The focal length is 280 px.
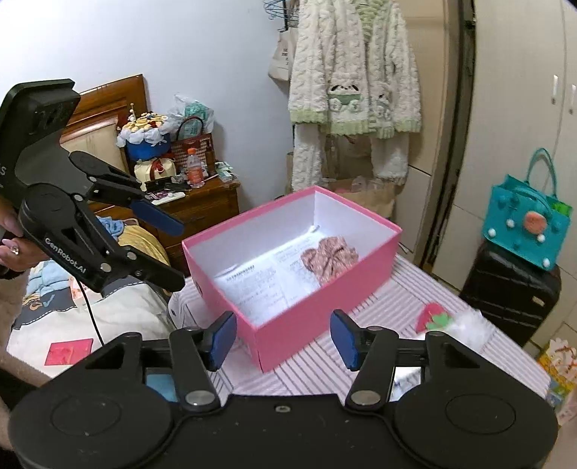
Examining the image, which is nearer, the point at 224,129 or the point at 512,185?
the point at 512,185

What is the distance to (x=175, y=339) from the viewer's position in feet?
0.28

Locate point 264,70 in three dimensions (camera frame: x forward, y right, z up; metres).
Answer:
(1.348, -0.124, 0.901)

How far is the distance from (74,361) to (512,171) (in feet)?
4.98

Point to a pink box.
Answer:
[324, 316]

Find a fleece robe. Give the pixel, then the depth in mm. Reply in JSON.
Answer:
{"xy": [354, 76], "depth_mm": 871}

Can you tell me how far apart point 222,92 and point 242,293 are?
4.022 ft

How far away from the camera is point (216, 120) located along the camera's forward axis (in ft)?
4.49

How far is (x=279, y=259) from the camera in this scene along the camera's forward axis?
0.53m

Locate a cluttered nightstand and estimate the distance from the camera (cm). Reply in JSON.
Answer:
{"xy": [204, 207], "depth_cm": 117.4}

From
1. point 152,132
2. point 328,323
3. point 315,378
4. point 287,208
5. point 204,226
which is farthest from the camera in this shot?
point 204,226

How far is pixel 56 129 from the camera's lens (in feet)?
0.52

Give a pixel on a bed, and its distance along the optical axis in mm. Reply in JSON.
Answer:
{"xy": [80, 313], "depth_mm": 684}

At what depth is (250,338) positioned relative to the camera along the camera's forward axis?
302 millimetres

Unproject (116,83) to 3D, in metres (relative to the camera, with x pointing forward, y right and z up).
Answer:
(0.976, -0.782, 0.718)

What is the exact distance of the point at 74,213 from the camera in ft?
0.48

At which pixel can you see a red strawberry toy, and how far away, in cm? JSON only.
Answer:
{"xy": [430, 316], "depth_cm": 36.9}

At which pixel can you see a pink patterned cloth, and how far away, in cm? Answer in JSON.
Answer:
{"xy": [330, 259], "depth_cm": 46.9}

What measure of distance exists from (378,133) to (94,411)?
117.3 cm

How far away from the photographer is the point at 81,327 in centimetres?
64.1

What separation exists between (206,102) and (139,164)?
471 millimetres

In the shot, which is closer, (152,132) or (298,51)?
(298,51)

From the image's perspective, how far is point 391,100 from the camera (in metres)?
1.00
